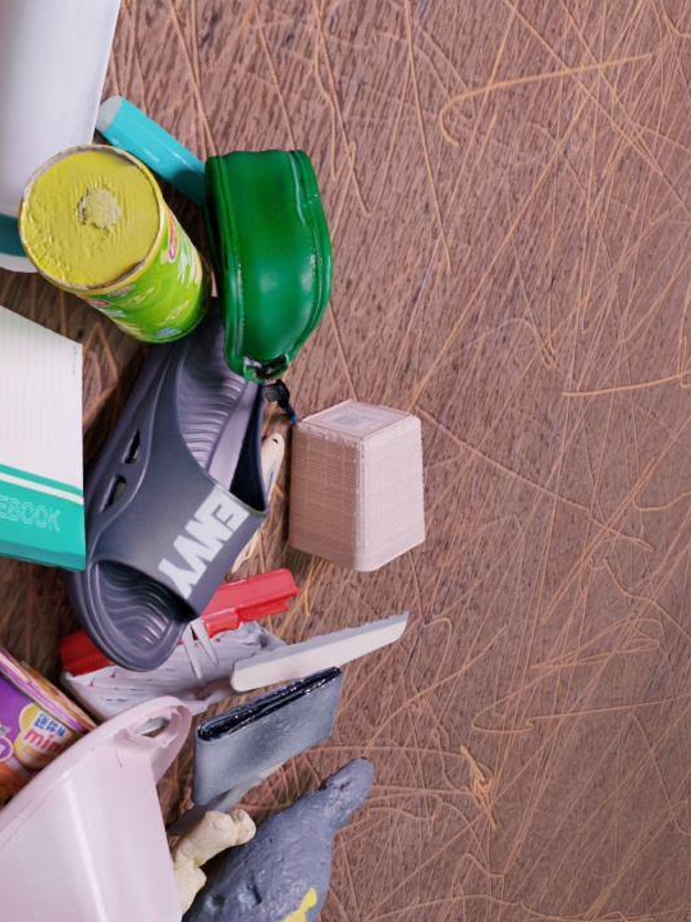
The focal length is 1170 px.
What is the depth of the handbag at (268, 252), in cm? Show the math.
Edge pixels: (248, 151), (277, 379)
True size across the line of sight ≈ 15.0 cm
Size in the image = √((277 - 248)² + (379 - 151)²) = 230 px
Distance = focal length · true size / size in the image = 1170 · 15.0 / 230 = 76.3 cm
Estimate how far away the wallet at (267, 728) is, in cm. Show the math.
Edge pixels: (193, 769), (340, 690)
True size across the line of sight ≈ 12.1 cm
Size in the image = √((340 - 193)² + (769 - 690)²) = 167 px
Distance = focal length · true size / size in the image = 1170 · 12.1 / 167 = 84.8 cm
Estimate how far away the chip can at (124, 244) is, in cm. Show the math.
Edge pixels: (58, 153), (169, 342)
True size across the line of sight ≈ 12.3 cm
Size in the image = √((169 - 58)² + (342 - 153)²) = 219 px
Distance = focal length · true size / size in the image = 1170 · 12.3 / 219 = 65.7 cm
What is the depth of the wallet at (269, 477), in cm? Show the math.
Edge pixels: (273, 433), (238, 569)
True size across the line of sight ≈ 10.6 cm
Size in the image = √((273 - 238)² + (569 - 433)²) = 140 px
Distance = focal length · true size / size in the image = 1170 · 10.6 / 140 = 88.6 cm
